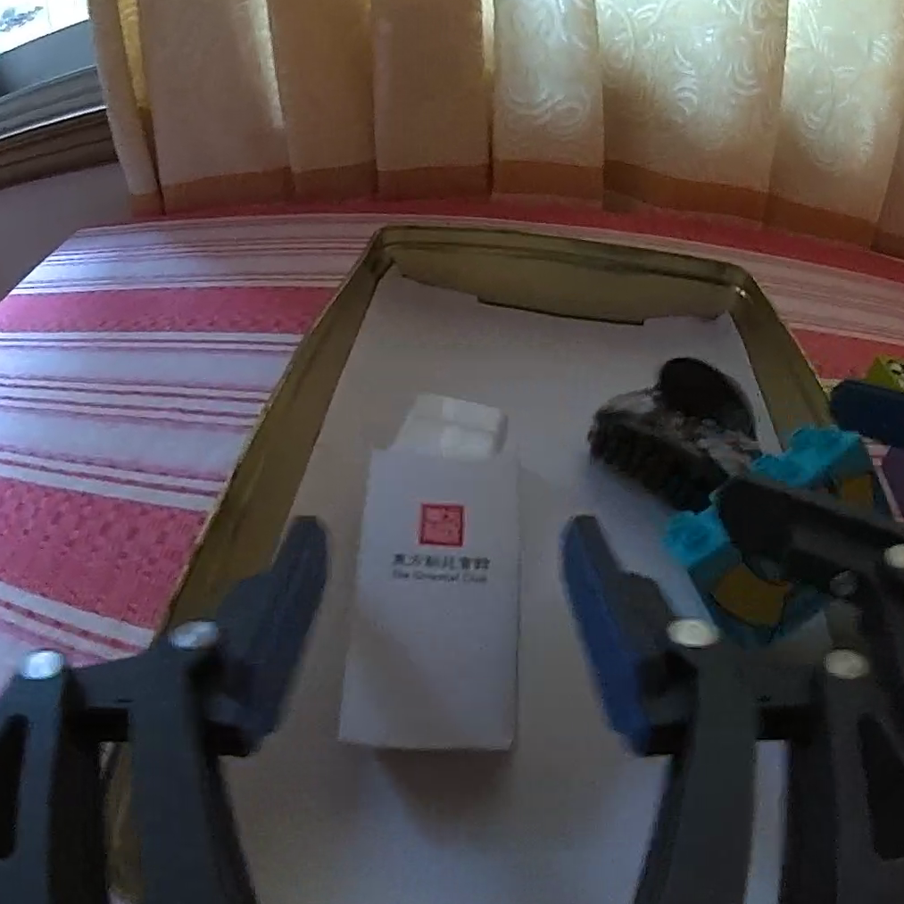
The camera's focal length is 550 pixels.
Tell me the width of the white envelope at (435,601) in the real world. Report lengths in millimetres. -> approximately 41 mm
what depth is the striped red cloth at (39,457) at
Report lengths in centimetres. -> approximately 20.5 cm
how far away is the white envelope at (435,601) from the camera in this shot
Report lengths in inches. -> approximately 4.9 in
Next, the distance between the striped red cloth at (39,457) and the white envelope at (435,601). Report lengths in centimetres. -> approximately 20.7 cm
